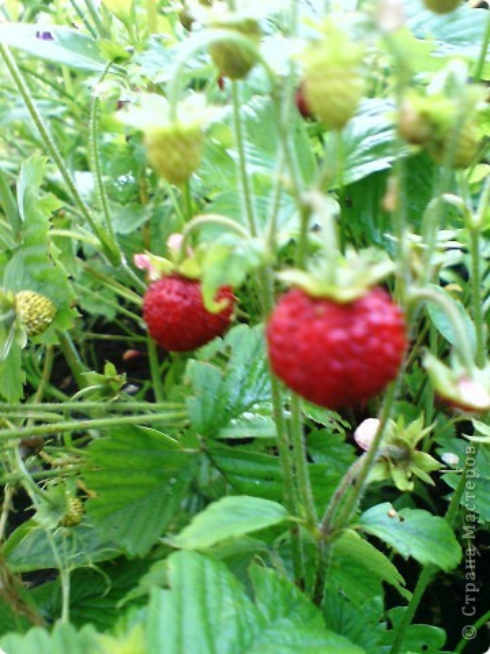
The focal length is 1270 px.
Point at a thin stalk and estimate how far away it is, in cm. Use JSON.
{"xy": [283, 444], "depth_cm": 19.9}
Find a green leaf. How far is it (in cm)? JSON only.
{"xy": [136, 485], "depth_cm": 23.6}
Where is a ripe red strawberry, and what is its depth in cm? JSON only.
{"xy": [336, 346], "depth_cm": 14.6}
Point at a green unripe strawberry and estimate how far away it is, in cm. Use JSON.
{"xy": [332, 78], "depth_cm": 14.8}
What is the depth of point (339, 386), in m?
0.147
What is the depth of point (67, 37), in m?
0.297
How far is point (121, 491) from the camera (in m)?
0.236
